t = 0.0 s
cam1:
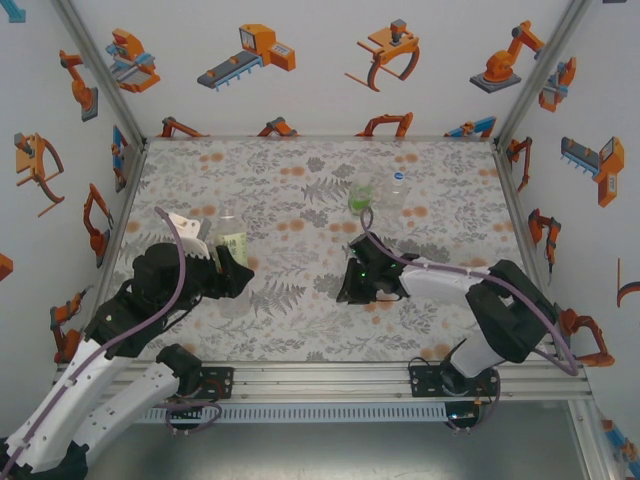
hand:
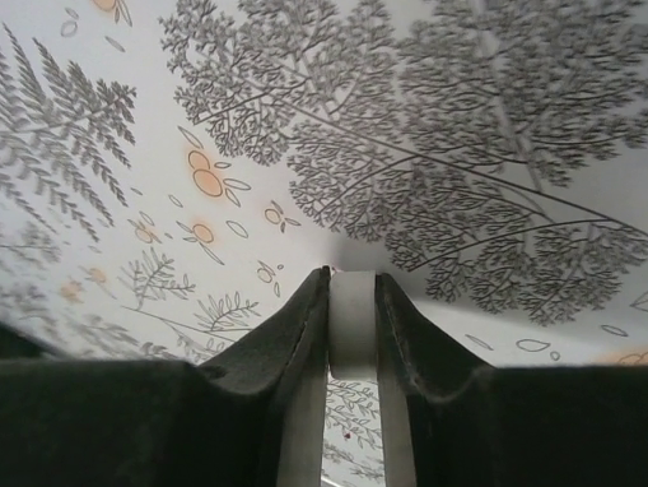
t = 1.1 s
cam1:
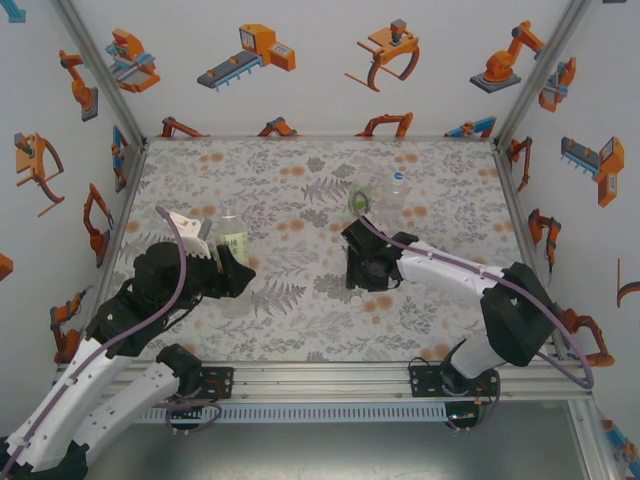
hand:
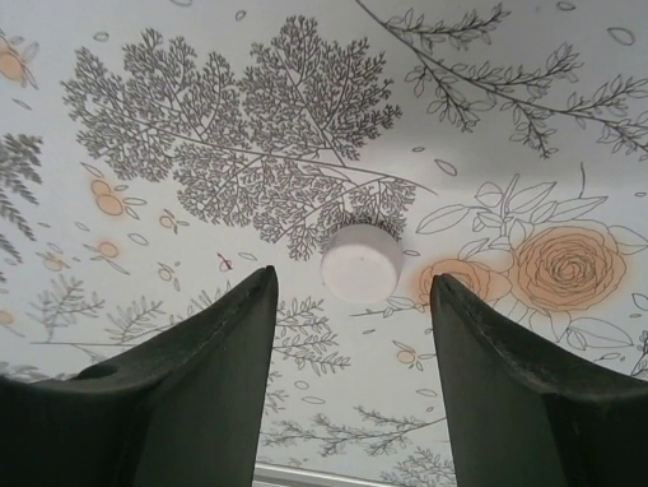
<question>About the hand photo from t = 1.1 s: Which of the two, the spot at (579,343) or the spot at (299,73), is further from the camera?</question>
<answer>spot at (579,343)</answer>
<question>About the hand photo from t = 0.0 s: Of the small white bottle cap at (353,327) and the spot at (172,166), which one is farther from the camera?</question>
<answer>spot at (172,166)</answer>
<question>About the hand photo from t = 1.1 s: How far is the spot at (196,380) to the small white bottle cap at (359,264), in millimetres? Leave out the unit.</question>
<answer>112</answer>
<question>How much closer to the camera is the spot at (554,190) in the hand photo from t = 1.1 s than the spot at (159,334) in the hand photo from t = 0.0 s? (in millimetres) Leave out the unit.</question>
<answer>85</answer>
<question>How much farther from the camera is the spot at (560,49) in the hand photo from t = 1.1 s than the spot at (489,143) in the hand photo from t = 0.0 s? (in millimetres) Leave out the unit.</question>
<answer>29</answer>
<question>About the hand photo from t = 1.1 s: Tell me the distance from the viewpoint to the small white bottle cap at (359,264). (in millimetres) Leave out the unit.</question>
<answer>184</answer>
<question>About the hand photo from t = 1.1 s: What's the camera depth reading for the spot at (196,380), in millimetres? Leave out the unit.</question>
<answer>78</answer>
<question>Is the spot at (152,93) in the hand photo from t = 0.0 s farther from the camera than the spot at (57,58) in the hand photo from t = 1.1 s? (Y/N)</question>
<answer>N</answer>
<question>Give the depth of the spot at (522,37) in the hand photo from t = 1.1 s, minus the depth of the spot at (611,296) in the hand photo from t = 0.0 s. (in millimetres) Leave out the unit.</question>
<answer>23</answer>
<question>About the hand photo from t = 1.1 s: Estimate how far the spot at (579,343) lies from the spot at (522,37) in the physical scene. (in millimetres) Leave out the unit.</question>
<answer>122</answer>
